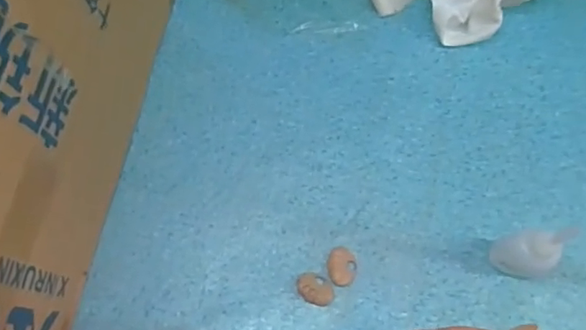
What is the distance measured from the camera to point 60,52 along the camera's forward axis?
27.4cm

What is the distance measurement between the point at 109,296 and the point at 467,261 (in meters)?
0.238

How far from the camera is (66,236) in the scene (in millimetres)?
326

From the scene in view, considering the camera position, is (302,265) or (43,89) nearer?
(43,89)

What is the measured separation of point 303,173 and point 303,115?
0.045m

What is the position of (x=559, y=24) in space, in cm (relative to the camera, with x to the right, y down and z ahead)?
(20.3, -10.7, 40.8)

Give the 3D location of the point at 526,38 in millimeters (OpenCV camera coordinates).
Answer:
(177, -96, 407)

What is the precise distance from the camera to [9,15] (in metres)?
0.231

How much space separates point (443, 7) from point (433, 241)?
0.548 ft

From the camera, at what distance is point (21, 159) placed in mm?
259

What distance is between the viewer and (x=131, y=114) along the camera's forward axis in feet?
1.298

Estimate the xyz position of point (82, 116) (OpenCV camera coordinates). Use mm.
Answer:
(-120, -28, 314)

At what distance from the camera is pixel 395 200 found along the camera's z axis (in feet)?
1.226

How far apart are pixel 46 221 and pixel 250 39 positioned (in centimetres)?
20.2

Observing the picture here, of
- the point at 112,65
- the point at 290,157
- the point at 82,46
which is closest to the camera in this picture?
the point at 82,46

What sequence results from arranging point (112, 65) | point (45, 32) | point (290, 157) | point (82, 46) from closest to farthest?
point (45, 32) < point (82, 46) < point (112, 65) < point (290, 157)

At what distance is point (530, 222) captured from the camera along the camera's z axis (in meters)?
0.365

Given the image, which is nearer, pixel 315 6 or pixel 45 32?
pixel 45 32

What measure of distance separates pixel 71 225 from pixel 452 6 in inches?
11.67

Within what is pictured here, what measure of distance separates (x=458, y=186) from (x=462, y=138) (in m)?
0.036

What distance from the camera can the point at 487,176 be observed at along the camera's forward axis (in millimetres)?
376

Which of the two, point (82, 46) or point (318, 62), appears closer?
point (82, 46)

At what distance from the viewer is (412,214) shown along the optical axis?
37.0cm
